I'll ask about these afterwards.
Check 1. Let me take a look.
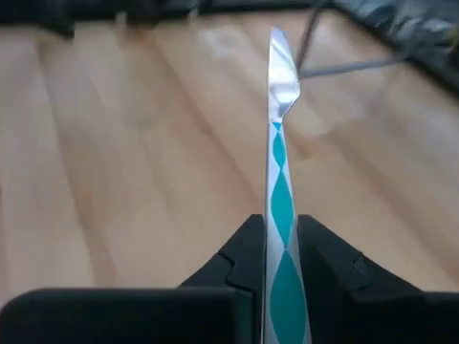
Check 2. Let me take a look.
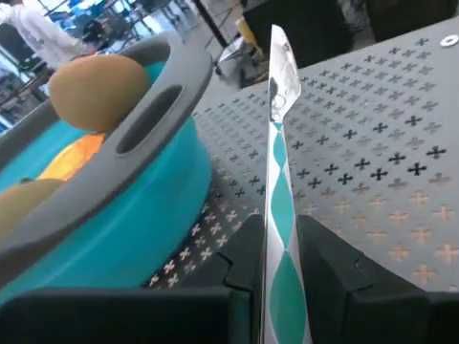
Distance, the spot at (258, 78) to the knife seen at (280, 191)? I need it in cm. 268.2
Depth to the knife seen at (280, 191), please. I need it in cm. 11.0
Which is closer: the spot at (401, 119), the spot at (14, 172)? spot at (401, 119)
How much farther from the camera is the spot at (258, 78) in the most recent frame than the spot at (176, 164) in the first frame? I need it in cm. 236.5
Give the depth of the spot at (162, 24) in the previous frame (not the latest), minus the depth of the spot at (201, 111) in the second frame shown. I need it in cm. 17.1
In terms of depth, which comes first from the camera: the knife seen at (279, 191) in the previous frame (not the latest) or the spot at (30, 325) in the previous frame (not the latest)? spot at (30, 325) in the previous frame (not the latest)
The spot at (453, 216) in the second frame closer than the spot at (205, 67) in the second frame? yep
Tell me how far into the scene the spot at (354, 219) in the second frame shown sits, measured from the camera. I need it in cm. 13.0
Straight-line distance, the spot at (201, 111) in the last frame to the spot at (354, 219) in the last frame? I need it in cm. 19.9
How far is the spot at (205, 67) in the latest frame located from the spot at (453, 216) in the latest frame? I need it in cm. 11.7
